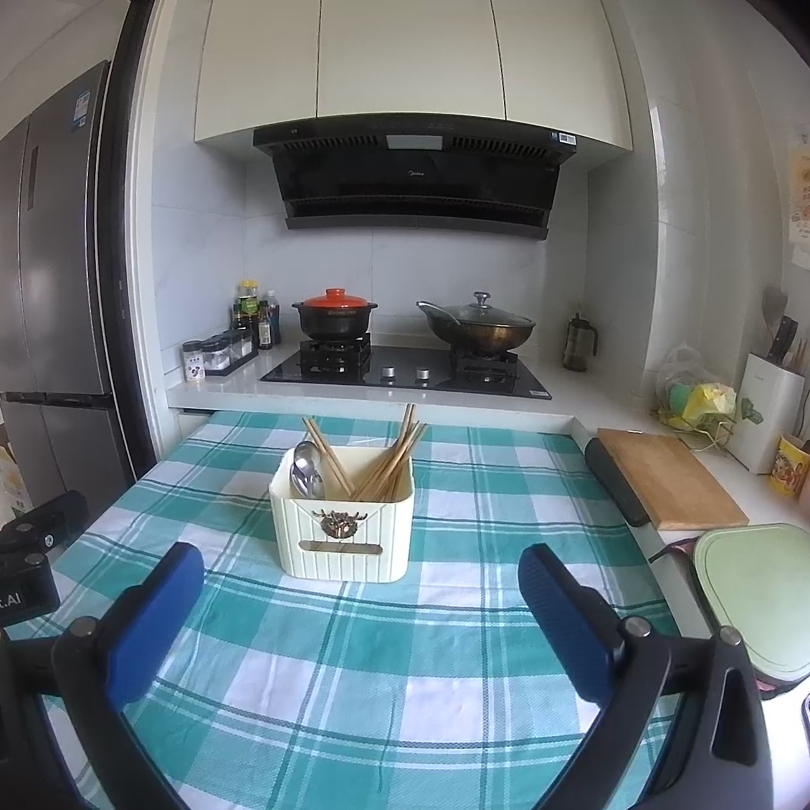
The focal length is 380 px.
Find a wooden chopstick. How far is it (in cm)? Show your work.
Position in the image: (311, 425)
Edges: (306, 418), (351, 492)
Size in pixels = √((351 − 306)² + (492 − 418)²) = 87 px
Real size ≈ 11.9 cm
Distance from the camera = focal length × real size / size in pixels = 380 × 11.9 / 87 = 52.0 cm
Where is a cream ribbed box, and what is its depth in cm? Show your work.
Position in the image: (304, 524)
Edges: (272, 511), (410, 523)
Size in pixels = √((410 − 272)² + (523 − 511)²) = 139 px
Real size ≈ 15.7 cm
Distance from the camera = focal length × real size / size in pixels = 380 × 15.7 / 139 = 42.9 cm
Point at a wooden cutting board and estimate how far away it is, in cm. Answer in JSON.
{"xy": [678, 493], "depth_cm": 45.0}
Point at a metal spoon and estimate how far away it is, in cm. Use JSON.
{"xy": [304, 476], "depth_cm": 50.9}
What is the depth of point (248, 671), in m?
0.330
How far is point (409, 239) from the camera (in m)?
1.225
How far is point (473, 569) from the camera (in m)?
0.469
